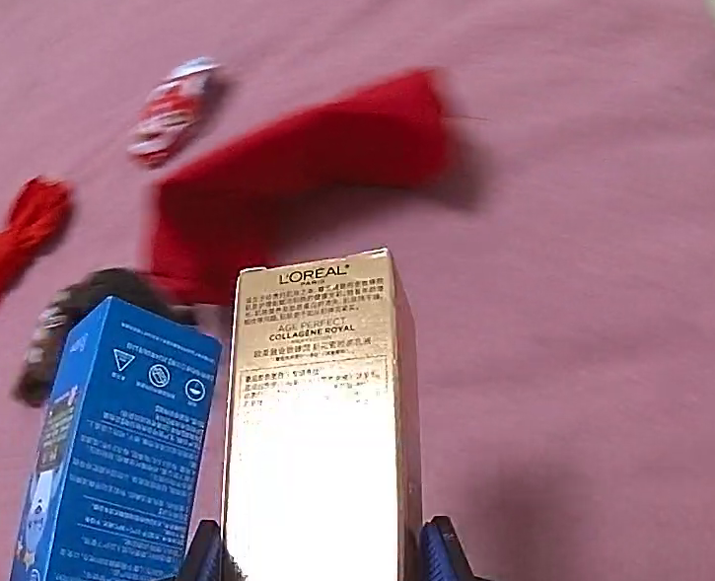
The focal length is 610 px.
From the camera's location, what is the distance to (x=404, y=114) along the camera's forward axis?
266 mm

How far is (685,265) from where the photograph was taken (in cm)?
26.1

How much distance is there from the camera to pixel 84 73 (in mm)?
546

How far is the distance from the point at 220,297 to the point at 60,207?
215 millimetres

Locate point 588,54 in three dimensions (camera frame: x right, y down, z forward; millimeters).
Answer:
(140, -147, 332)

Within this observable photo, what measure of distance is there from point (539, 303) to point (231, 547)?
0.210 metres

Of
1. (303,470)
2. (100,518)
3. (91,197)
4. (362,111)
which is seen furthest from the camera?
(91,197)

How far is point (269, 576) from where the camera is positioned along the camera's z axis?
3.83 inches

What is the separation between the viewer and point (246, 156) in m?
0.279

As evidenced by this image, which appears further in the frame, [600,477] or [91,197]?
[91,197]

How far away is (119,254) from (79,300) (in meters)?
0.071

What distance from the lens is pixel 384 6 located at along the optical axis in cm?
40.9

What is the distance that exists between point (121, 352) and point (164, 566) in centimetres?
6.6

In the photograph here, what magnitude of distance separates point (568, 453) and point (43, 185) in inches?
16.18

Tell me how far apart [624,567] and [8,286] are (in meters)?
0.479

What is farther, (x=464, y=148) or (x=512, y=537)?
(x=464, y=148)

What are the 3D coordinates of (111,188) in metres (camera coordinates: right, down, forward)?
(-0.186, -0.083, 0.435)

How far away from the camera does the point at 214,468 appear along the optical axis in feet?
0.977

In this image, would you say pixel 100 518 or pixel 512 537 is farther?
pixel 512 537

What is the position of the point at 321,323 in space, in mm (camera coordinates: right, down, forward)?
(-7, 6, 119)

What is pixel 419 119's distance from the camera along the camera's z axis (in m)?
0.268

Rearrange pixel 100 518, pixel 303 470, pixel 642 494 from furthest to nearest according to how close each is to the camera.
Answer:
1. pixel 642 494
2. pixel 100 518
3. pixel 303 470

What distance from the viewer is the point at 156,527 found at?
162 millimetres
